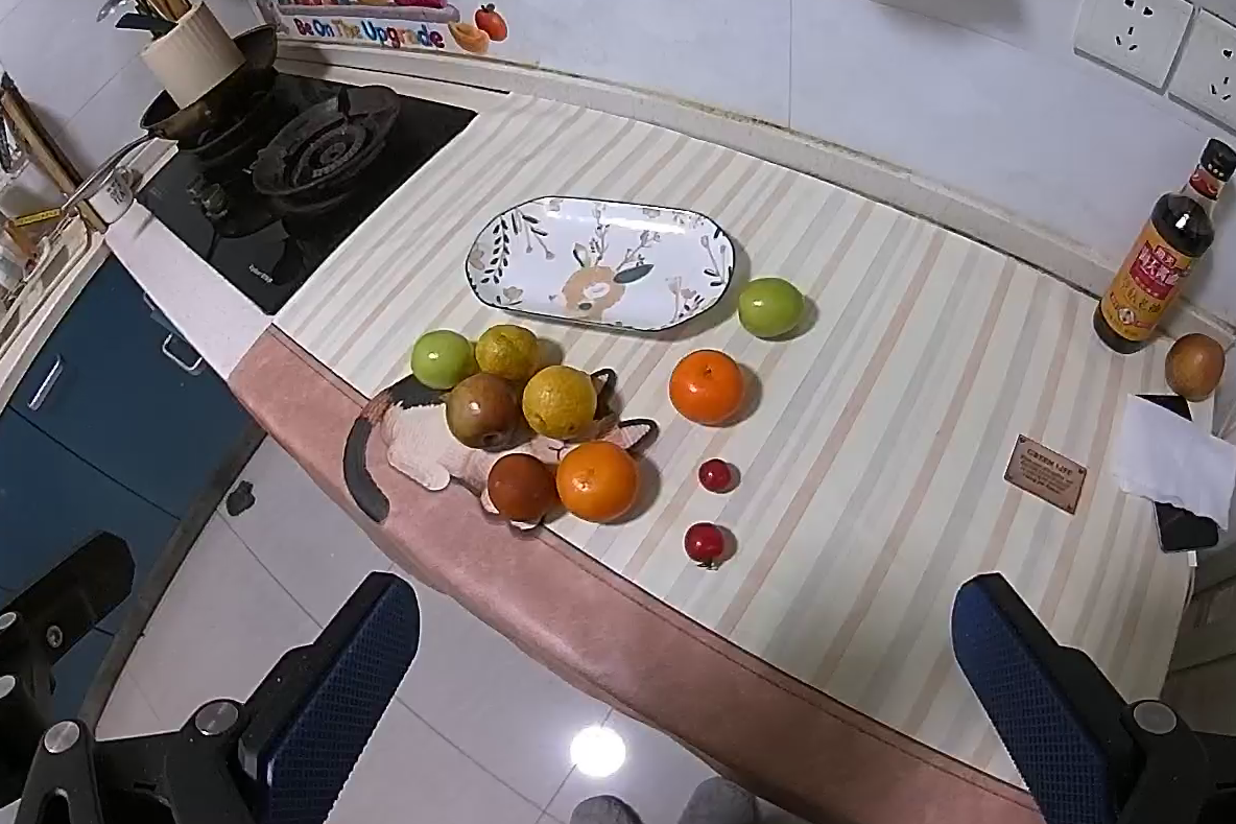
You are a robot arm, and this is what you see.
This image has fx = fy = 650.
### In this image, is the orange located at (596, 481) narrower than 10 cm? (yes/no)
yes

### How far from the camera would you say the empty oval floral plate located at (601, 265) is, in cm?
approximately 64.6 cm

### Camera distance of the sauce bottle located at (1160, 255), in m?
approximately 0.442 m

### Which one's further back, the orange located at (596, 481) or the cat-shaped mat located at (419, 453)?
the cat-shaped mat

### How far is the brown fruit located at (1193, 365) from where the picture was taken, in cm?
approximately 48.3 cm

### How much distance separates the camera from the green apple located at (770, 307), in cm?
approximately 55.6 cm

